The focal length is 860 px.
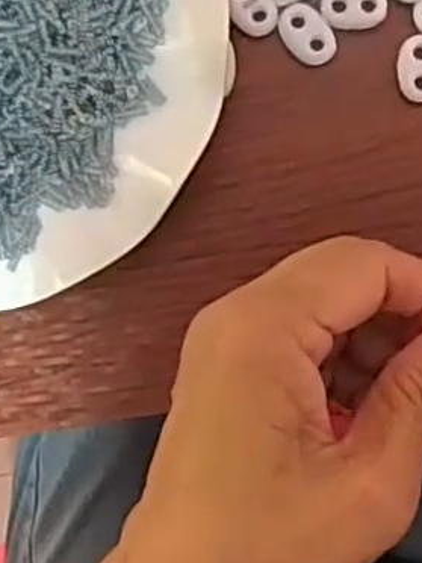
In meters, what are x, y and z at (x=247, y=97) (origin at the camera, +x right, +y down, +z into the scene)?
(0.013, -0.065, 0.307)

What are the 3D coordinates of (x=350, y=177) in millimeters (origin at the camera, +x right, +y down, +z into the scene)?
(50, -37, 307)

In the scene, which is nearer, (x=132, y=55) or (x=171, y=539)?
(x=171, y=539)

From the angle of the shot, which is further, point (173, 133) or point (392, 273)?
point (173, 133)

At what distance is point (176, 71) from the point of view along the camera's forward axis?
0.961 ft

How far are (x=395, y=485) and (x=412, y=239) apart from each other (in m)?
0.123

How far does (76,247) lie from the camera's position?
29.6cm

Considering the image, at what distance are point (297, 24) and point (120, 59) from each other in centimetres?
6.3

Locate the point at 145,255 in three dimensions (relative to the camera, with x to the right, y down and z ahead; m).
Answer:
(-0.024, -0.010, 0.317)

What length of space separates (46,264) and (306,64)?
0.376ft

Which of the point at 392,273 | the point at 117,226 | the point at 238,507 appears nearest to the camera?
the point at 238,507

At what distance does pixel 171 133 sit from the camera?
11.59 inches

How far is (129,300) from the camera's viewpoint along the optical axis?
12.54 inches

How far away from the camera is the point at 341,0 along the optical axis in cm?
30.0

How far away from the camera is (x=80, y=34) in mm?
296

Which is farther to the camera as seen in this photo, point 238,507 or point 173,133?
point 173,133

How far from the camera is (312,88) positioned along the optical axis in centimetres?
30.5

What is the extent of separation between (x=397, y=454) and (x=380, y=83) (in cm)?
14.6

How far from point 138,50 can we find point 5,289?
0.306ft

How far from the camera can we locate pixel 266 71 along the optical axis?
30.5 cm

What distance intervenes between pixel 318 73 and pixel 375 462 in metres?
0.153

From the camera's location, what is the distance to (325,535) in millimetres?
203

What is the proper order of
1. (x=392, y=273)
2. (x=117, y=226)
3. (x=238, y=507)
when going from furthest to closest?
1. (x=117, y=226)
2. (x=392, y=273)
3. (x=238, y=507)
